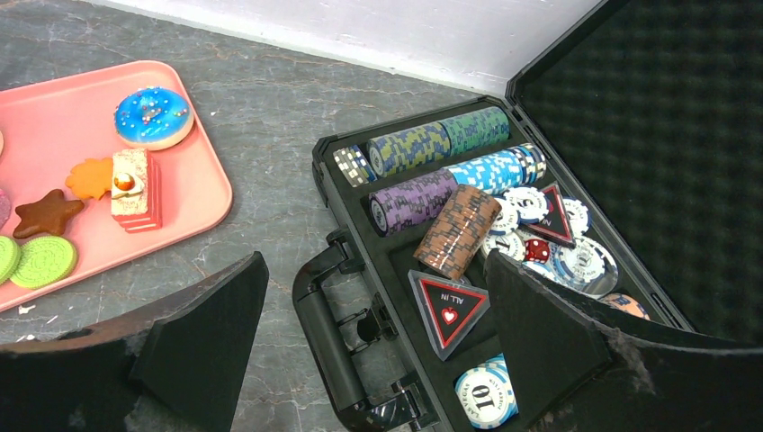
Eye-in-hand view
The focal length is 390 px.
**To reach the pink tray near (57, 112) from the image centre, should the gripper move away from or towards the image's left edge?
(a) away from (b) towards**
b

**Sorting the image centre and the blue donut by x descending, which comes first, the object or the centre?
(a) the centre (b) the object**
a

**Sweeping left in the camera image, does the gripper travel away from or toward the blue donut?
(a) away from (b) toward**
b

